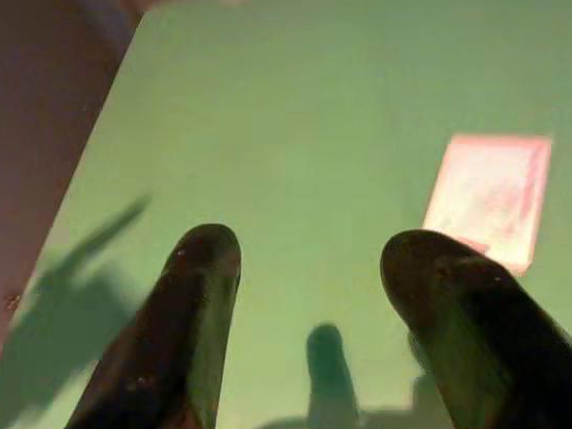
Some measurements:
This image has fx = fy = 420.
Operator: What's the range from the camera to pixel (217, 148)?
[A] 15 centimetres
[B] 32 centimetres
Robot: [B]
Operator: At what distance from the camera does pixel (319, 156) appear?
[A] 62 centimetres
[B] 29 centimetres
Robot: [B]
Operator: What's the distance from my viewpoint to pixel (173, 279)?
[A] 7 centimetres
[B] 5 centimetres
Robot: [A]
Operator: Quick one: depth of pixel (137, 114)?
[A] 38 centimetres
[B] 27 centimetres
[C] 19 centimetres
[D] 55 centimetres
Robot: [A]
